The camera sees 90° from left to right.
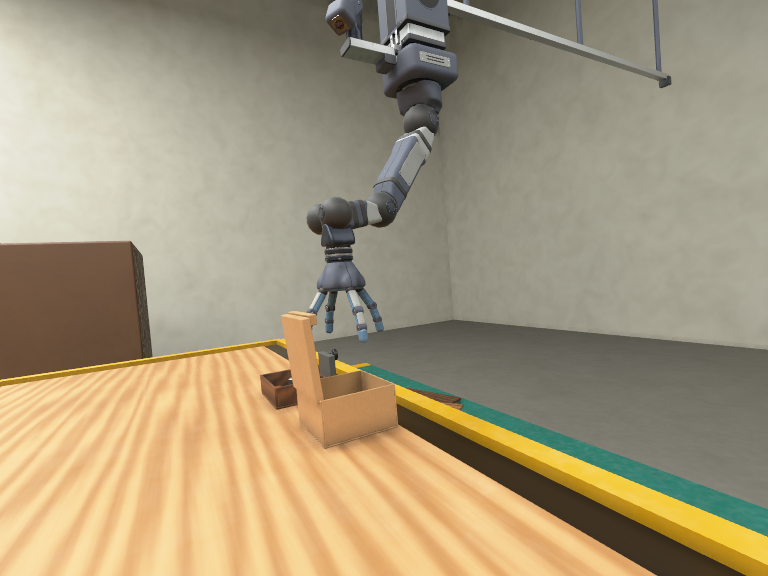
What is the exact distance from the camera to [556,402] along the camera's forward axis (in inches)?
121.34

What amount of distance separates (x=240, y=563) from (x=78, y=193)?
680.9 centimetres

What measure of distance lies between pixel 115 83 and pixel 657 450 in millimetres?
7693

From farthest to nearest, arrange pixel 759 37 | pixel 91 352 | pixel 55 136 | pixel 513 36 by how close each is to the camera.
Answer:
pixel 513 36
pixel 55 136
pixel 759 37
pixel 91 352

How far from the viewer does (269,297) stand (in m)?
6.80

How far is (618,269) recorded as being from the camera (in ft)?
17.87

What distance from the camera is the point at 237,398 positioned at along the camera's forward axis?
108.5 centimetres

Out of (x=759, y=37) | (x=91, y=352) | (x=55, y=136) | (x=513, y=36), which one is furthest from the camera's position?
(x=513, y=36)

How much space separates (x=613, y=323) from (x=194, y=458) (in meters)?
6.08

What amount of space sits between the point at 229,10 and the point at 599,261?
23.783 ft

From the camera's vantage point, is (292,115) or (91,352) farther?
(292,115)

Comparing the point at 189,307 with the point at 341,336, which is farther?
the point at 341,336

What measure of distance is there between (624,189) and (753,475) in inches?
170.92

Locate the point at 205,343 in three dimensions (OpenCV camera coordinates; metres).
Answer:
(-2.909, 0.904, 6.299)

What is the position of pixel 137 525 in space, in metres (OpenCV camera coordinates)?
(-0.334, 0.322, 0.524)

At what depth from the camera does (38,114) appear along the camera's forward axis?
5.32 metres

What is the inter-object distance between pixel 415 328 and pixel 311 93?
16.113 ft

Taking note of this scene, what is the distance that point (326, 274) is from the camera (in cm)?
78.7

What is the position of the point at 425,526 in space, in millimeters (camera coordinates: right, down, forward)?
(51, 293, 474)

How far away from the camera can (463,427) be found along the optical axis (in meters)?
0.78

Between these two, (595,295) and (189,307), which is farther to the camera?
(189,307)

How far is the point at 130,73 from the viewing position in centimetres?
584.3

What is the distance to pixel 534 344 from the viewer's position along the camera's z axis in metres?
5.36
